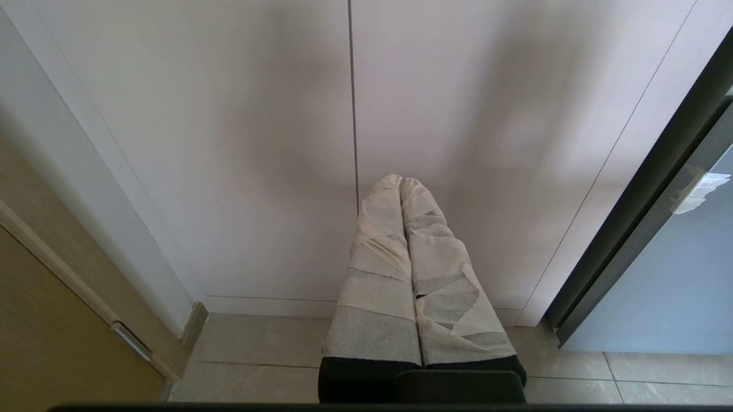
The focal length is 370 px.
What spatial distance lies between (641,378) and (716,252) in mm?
474

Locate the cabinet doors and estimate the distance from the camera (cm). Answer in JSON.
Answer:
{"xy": [345, 116], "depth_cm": 62.6}

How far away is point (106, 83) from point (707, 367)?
1.53m

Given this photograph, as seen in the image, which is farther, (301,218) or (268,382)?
(268,382)

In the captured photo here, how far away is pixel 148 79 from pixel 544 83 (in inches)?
23.77

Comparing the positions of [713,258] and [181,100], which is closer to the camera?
[181,100]

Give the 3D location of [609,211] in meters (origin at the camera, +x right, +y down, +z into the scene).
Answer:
(0.504, 0.007, 0.763)

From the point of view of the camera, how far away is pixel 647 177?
69.9 centimetres

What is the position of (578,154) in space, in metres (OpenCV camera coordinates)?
(0.382, -0.095, 0.662)

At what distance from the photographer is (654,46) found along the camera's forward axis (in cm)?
52.3

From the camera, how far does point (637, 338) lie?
0.98 metres

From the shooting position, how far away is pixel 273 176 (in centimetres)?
72.7

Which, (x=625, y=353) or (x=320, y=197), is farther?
(x=625, y=353)

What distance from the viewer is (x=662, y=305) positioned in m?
0.86

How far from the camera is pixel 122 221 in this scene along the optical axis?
75.0cm

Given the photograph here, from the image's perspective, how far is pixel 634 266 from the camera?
2.490 ft

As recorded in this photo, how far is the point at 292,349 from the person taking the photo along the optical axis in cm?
106.1

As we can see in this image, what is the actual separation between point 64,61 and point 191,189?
0.912 ft
